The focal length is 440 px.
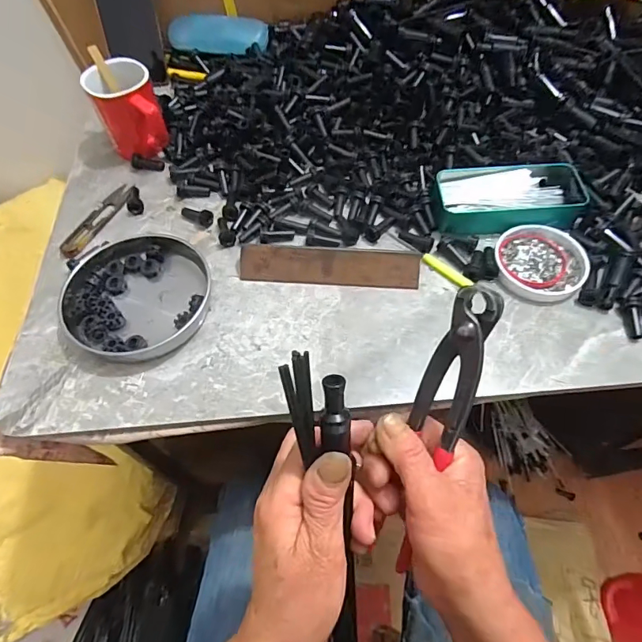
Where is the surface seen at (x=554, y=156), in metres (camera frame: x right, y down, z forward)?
(0.277, -0.196, 0.524)

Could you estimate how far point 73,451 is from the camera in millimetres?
517

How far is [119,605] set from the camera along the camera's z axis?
0.87 m

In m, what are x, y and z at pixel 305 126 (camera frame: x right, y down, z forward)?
(-0.019, -0.244, 0.553)

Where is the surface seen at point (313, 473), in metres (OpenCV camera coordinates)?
(-0.004, 0.084, 0.244)

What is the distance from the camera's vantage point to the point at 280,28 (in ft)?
2.13

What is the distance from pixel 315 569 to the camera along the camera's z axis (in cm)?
23.3

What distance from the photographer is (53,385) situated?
408 mm

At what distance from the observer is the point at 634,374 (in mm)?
398

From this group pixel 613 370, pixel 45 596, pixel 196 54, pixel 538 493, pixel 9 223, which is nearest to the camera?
pixel 613 370

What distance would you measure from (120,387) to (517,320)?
0.38 m

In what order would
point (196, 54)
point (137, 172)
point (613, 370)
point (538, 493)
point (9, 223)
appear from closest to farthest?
point (613, 370) → point (137, 172) → point (196, 54) → point (9, 223) → point (538, 493)

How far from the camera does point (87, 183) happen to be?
1.812 ft

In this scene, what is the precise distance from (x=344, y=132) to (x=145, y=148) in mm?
255

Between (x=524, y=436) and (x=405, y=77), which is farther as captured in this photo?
(x=524, y=436)

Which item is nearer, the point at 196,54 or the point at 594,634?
the point at 196,54

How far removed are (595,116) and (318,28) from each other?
1.264 feet

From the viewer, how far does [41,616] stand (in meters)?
0.74

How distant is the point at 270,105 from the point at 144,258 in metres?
0.26

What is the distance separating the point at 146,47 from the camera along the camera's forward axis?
0.75 meters

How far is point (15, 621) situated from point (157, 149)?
797 millimetres

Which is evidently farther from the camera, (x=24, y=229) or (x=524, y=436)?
(x=524, y=436)

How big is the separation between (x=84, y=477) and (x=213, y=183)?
578 millimetres
